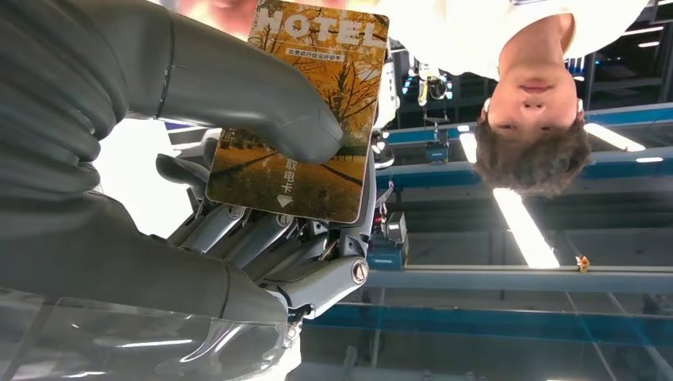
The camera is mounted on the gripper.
Query: Report the depth value at the spot at (x=442, y=329).
Result: 7.2 feet.
Query: Which would the camera see as farther away: the spot at (x=570, y=320) or the spot at (x=517, y=272)?
Result: The spot at (x=517, y=272).
Query: Find the depth of the spot at (x=656, y=282).
Result: 6.3 feet.
Query: How far is the spot at (x=570, y=320) located from the spot at (x=430, y=314)?
Result: 2.5 feet.
